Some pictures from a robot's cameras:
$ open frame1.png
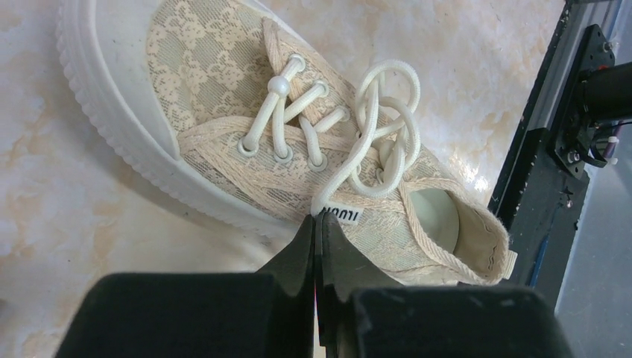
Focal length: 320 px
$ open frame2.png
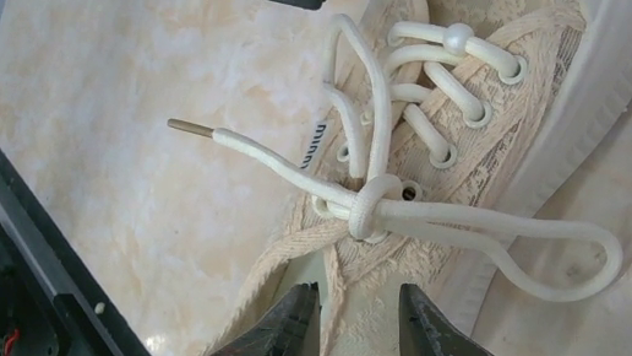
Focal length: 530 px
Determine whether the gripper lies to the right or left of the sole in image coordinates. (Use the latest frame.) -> left
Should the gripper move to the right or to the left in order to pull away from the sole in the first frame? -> right
